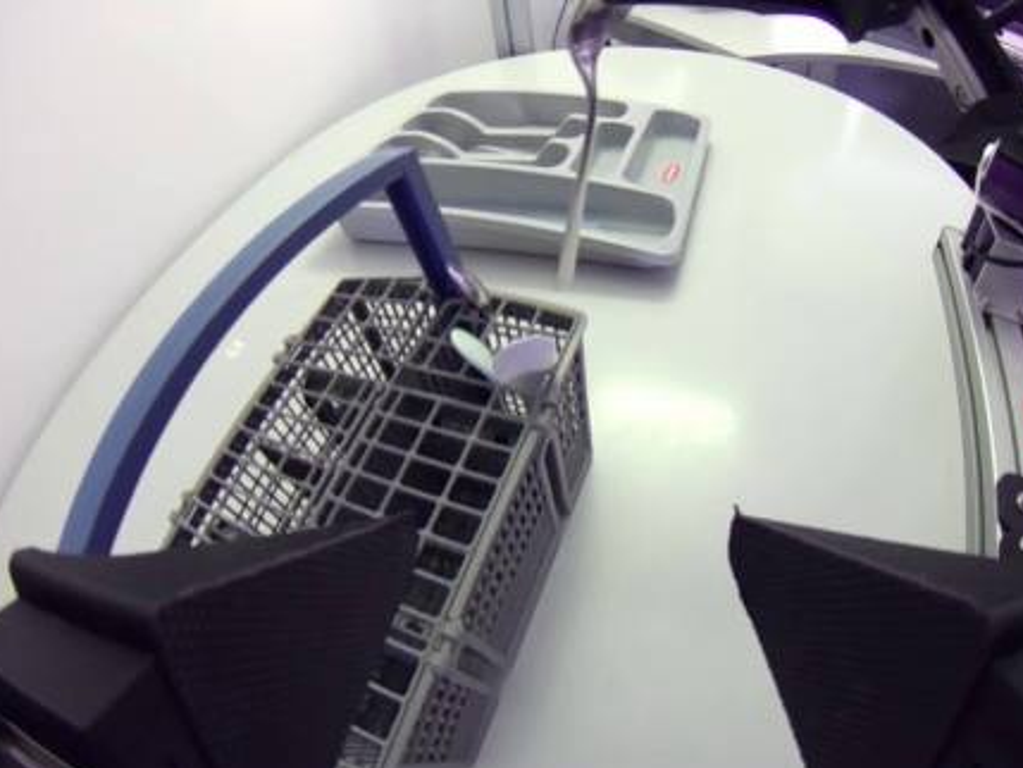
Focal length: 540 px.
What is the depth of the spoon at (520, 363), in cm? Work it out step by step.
Real size ≈ 3.5 cm
Edges: (469, 360), (554, 366)
Size in the image = √((554 − 469)² + (366 − 360)²) = 85 px
Depth = focal length × real size ÷ size in the image = 540 × 3.5 ÷ 85 = 22.2 cm
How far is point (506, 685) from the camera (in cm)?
25.7
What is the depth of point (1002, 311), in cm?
33.1
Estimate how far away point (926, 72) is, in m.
0.854
